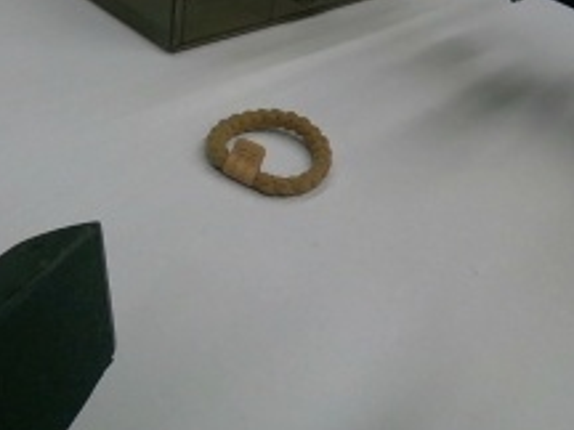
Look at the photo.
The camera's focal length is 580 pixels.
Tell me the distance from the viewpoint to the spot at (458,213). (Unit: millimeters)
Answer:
269mm
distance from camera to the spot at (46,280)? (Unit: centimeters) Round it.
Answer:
7cm
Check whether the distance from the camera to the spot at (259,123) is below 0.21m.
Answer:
no
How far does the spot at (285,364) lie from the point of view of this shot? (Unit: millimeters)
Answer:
193mm
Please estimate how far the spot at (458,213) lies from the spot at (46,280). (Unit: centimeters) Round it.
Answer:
23cm
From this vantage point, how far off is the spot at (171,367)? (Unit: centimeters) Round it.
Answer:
19cm
